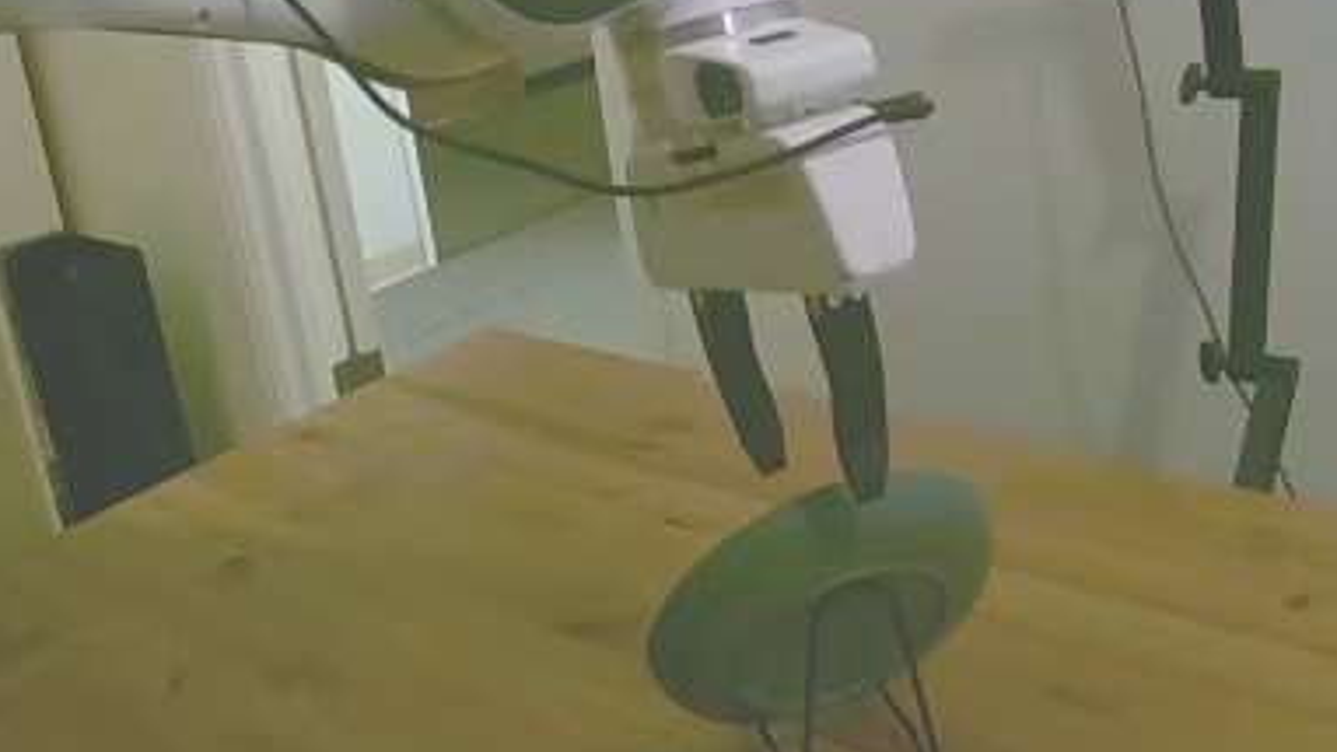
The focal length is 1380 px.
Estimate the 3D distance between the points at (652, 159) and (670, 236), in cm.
4.0
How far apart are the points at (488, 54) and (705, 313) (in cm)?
18.5
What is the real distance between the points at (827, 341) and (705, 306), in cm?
10.9
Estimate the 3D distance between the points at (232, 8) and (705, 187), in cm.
22.4
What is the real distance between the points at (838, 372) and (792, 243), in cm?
6.0
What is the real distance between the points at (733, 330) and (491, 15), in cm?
21.9
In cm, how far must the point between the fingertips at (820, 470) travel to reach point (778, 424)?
4.4
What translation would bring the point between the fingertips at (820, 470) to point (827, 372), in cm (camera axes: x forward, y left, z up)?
-5.2, 0.2, 5.4
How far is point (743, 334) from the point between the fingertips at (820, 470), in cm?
7.7
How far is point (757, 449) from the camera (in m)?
0.68
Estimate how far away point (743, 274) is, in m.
0.63
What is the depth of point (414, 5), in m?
0.57
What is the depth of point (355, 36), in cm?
61.3
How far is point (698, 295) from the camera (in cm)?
69.3
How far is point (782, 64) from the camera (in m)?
0.56
